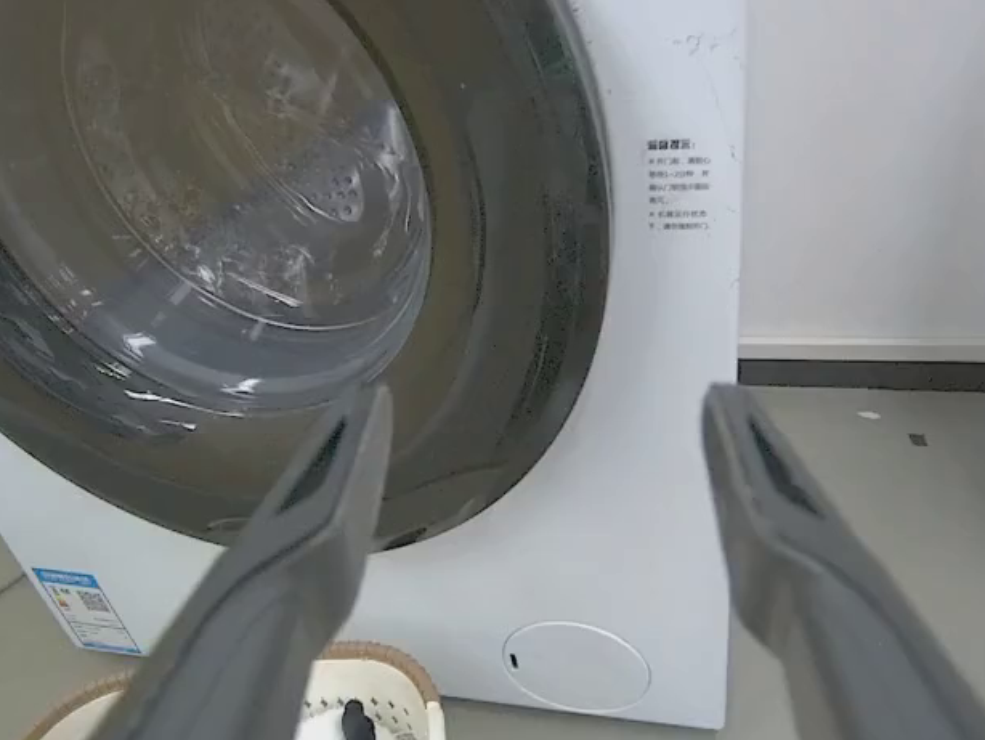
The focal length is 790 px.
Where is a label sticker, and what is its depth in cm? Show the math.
Location: (680, 162)
Edge pixels: (677, 138), (681, 231)
Size in pixels = √((681 - 677)² + (231 - 138)²) = 93 px
Real size ≈ 4.4 cm
Depth = focal length · real size / size in pixels = 790 · 4.4 / 93 = 37.4 cm
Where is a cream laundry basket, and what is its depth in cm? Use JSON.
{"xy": [366, 671], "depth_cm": 55.9}
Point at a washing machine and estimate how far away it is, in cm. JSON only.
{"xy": [238, 74], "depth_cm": 43.4}
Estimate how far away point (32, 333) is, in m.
0.515
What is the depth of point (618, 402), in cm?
45.3
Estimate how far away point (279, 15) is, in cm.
40.1
